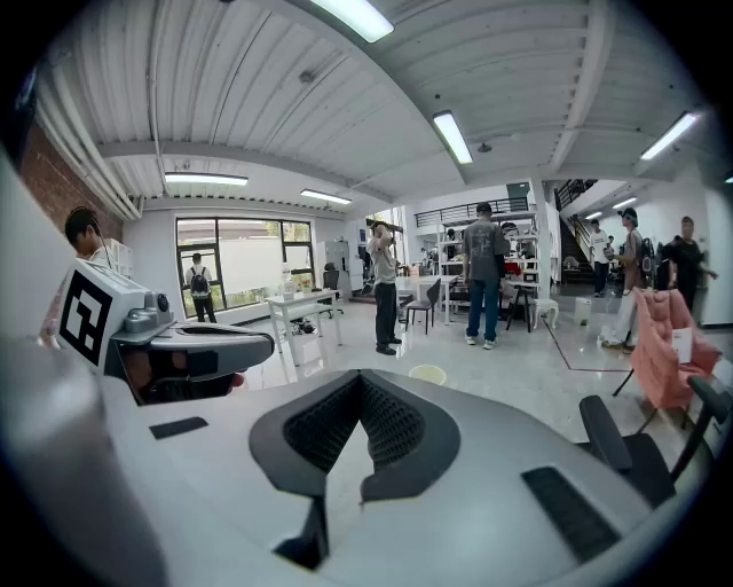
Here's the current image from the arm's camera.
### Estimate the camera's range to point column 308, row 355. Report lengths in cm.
roughly 214.0 cm

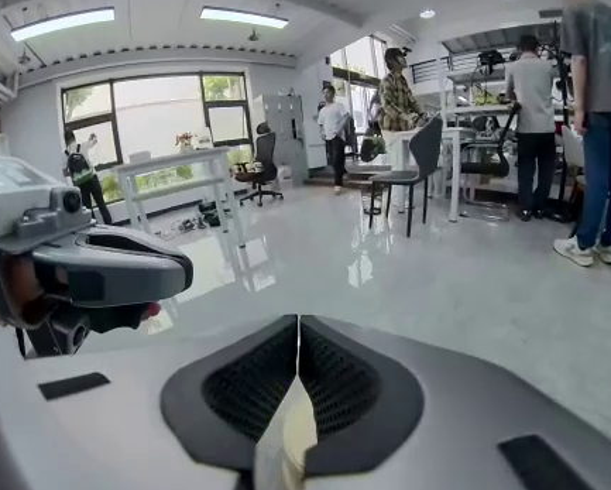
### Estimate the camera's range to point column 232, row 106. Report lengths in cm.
roughly 369.0 cm

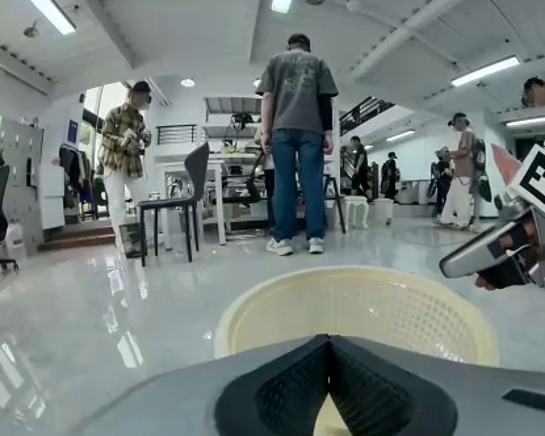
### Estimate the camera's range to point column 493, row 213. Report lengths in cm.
roughly 294.8 cm

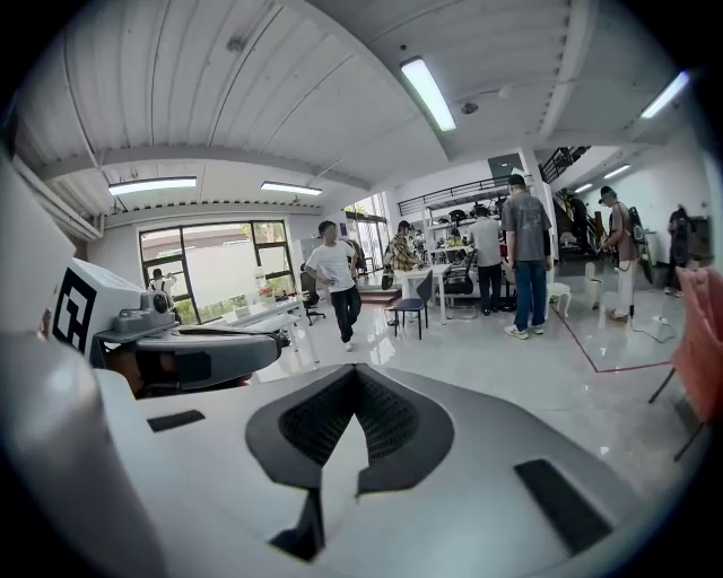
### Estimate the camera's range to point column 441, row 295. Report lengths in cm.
roughly 216.9 cm

